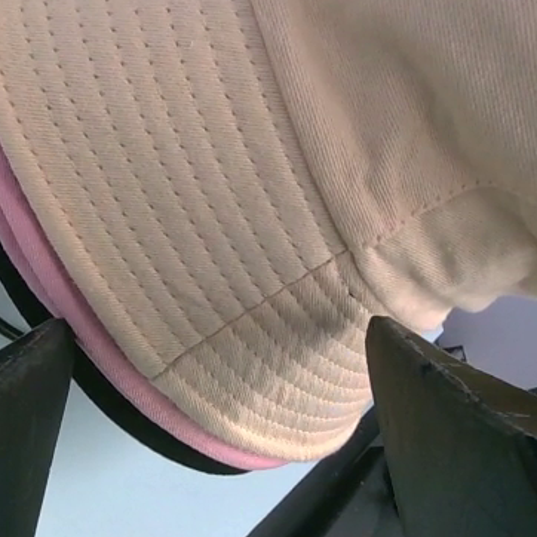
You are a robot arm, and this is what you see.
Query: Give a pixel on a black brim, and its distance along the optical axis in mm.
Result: column 116, row 405, 147 mm
